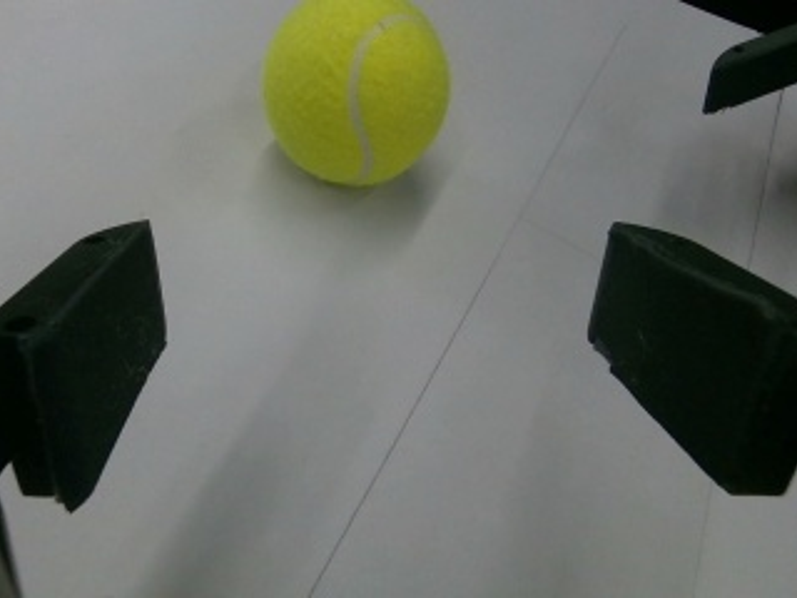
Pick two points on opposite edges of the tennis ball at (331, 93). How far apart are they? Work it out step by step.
Actual span ~ 6.1 cm
Opposite edges: (265, 93), (447, 93)
Apparent span = 447 - 265 = 182 px
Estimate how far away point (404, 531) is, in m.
0.146
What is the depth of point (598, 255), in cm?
21.6
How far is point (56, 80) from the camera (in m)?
0.220
